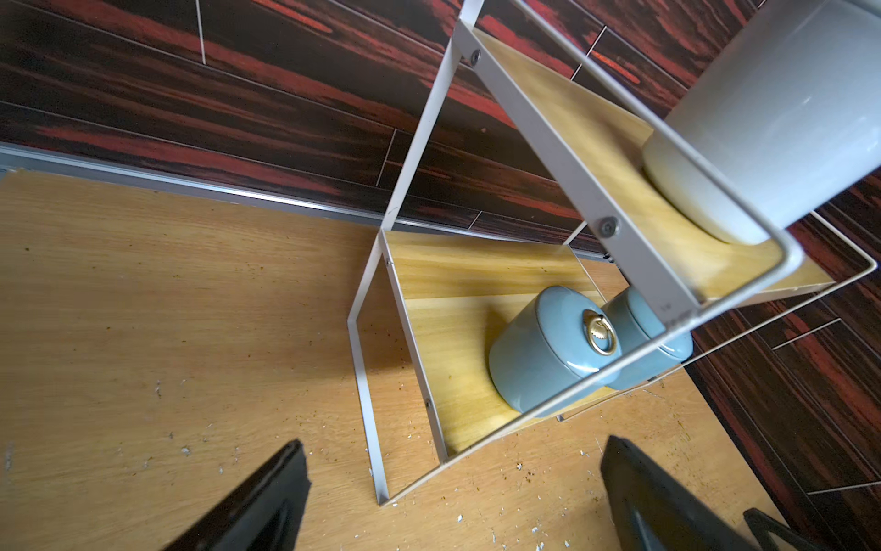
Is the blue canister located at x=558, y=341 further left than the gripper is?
no
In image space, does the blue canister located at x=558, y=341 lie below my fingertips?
no
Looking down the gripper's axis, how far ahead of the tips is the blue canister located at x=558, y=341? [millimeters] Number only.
102
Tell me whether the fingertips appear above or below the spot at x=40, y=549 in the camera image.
above
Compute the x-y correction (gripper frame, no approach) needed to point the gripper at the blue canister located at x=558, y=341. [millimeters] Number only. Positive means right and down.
(70, 38)
